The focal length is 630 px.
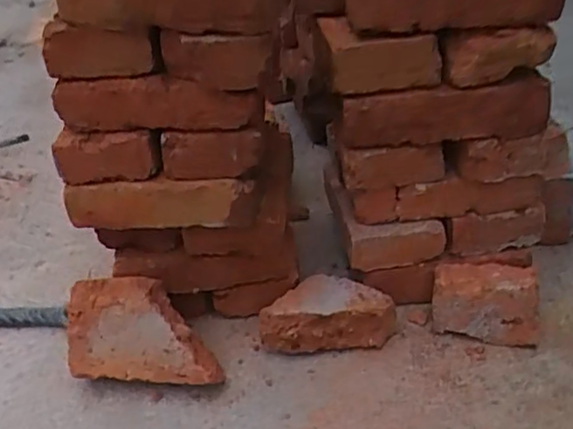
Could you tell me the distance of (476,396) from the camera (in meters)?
0.619

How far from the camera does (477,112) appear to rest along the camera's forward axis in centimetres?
59.8

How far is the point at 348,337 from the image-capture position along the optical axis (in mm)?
667

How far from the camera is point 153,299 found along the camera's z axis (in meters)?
0.644

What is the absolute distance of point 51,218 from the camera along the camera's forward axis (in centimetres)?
95.1

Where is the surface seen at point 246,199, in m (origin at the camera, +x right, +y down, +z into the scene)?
(-0.039, -0.015, 0.619)

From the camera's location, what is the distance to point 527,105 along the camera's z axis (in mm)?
596

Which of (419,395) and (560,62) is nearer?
(419,395)

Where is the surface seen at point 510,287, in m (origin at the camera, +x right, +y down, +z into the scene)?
(0.219, 0.071, 0.630)

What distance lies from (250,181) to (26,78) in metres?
0.913

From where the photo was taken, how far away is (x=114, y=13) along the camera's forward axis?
0.536 meters

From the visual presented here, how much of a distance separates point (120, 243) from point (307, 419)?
0.281 m

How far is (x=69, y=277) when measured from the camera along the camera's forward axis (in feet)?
2.720

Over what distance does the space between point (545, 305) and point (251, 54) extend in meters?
0.425

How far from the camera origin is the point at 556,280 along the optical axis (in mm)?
736

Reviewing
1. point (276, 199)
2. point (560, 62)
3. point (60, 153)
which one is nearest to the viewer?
point (60, 153)

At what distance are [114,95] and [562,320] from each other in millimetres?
513

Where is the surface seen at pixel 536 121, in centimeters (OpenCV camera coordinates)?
(23.5, -8.8, 60.8)

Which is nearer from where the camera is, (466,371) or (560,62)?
(466,371)

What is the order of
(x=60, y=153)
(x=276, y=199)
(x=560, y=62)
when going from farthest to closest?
(x=560, y=62) > (x=276, y=199) > (x=60, y=153)

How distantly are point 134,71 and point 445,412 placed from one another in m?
0.433

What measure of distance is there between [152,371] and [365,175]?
0.965 feet
